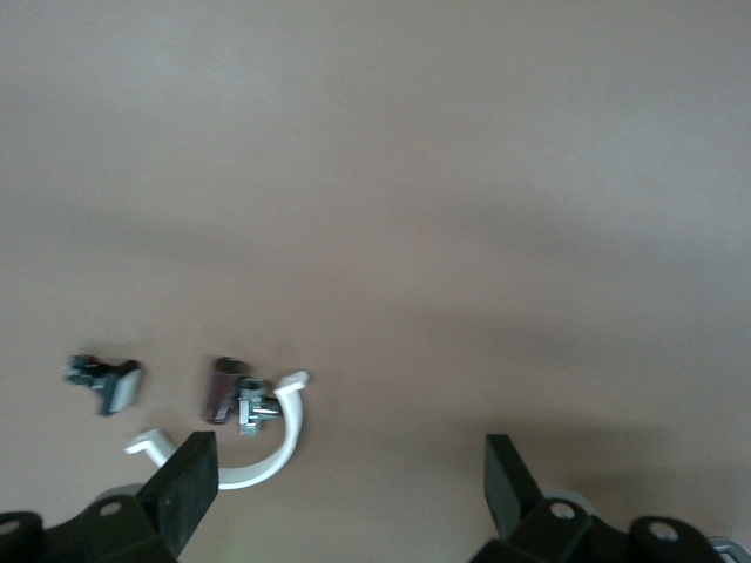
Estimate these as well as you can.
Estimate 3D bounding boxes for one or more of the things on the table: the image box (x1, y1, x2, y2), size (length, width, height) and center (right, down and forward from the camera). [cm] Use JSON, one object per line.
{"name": "silver metal connector", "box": [239, 378, 282, 437], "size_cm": [5.9, 3.8, 1.9], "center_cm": [-11.4, 12.6, 45.6]}

